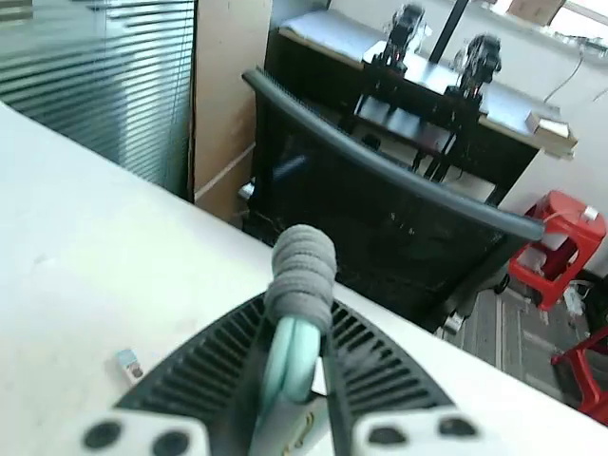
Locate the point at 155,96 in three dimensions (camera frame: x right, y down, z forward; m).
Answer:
(-0.428, -0.358, 1.165)

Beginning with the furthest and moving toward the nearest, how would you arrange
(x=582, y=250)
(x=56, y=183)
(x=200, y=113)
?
1. (x=582, y=250)
2. (x=200, y=113)
3. (x=56, y=183)

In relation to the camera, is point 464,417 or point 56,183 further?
point 56,183

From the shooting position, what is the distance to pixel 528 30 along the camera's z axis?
1.780 metres

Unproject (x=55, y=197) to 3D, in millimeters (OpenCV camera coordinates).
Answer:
(-343, -42, 573)

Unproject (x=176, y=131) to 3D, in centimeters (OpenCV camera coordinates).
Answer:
(-41.2, -29.1, 129.1)

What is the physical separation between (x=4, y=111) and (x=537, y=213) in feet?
6.611

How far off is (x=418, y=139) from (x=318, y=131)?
813 mm

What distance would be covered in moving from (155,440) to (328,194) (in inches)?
24.81

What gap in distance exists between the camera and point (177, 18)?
1105 millimetres

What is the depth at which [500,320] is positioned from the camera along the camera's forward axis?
5.899 feet

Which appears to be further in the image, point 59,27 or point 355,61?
point 355,61

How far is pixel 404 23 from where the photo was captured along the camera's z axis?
110.1 cm

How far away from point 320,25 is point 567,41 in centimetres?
102.0

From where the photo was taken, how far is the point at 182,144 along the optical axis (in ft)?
4.440

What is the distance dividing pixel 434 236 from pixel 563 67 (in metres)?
1.605

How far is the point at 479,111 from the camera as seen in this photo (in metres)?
1.169

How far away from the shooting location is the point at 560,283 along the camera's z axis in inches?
75.39

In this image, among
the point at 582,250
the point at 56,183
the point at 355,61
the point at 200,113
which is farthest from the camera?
the point at 582,250

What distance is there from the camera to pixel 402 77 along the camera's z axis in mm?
1212

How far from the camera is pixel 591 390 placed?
152.0cm

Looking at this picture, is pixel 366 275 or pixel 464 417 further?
pixel 366 275

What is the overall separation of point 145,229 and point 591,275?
91.03 inches
